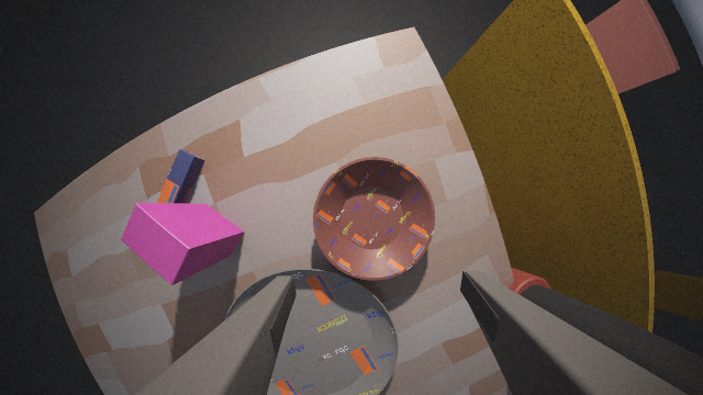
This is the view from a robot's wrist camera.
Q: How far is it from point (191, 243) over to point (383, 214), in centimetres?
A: Approx. 22.5cm
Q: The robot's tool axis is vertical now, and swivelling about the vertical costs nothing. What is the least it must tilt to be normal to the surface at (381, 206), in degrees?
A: Approx. 0°
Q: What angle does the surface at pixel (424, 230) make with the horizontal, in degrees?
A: Approx. 45°
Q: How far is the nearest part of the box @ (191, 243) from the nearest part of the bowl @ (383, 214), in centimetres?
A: Approx. 9.2cm
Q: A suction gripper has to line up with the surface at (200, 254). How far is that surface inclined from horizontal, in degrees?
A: Approx. 90°
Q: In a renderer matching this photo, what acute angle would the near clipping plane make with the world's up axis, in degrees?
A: Approx. 86°
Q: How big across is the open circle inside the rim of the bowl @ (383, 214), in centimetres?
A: Approx. 13.6cm
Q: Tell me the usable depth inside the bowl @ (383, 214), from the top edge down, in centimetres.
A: Approx. 2.8cm
